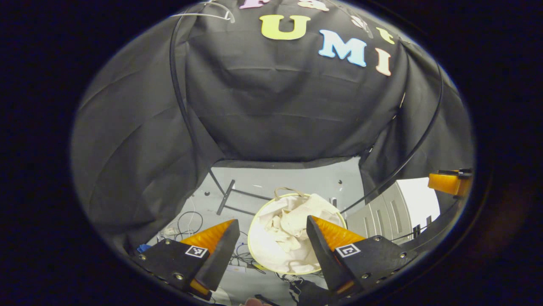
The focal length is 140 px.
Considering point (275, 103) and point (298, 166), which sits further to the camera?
point (298, 166)

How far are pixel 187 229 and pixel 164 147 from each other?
792 mm

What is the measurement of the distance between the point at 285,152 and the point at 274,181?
0.961 ft

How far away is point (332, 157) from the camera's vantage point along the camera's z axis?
123.1 cm

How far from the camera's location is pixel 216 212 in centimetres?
95.1

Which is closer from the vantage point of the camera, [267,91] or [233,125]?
[267,91]

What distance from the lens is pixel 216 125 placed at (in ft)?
3.09

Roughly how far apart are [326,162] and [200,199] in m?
1.24

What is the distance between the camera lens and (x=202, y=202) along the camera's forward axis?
40.08 inches

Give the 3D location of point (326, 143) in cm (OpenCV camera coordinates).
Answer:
(46.5, -11.0, 109.2)

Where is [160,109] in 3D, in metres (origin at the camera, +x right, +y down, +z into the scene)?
(-0.663, -0.307, 0.561)

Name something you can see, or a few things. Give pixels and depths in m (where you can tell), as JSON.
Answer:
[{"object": "grey ribbed cabinet", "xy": [382, 212]}, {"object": "grey floor", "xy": [271, 182], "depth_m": 1.117}, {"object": "round laundry hamper", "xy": [254, 250]}]

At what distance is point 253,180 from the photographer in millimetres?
1127

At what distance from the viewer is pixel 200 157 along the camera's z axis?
1.02m

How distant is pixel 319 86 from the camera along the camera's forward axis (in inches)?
28.10

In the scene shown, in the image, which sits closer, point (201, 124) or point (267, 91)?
point (267, 91)

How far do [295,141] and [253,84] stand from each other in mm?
577

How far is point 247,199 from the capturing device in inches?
40.40
